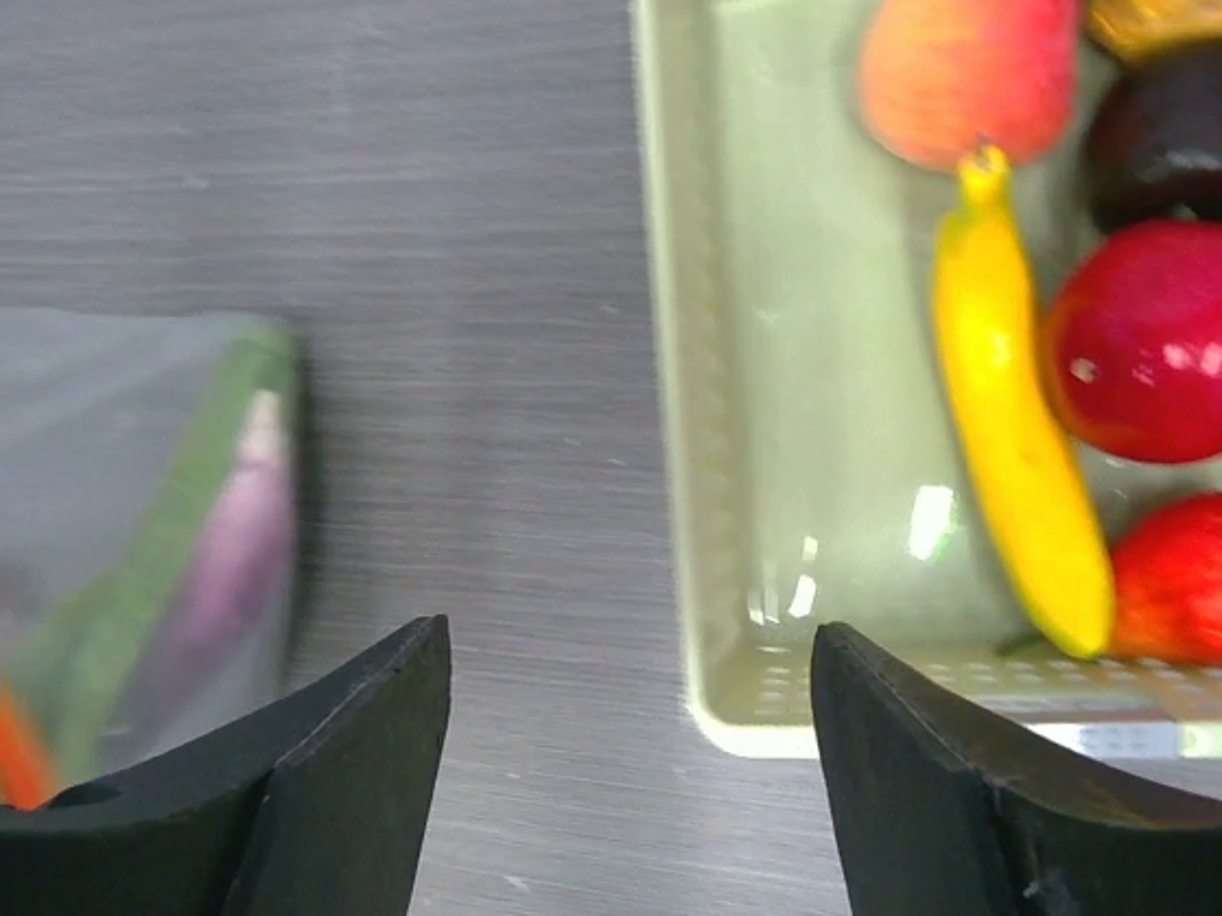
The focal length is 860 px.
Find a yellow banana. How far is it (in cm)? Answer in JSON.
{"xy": [1024, 468], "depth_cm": 29.3}
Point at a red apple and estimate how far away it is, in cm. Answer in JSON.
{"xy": [1183, 337], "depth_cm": 24.7}
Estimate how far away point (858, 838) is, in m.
0.116
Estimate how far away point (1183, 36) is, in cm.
27.3
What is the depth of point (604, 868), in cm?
38.2
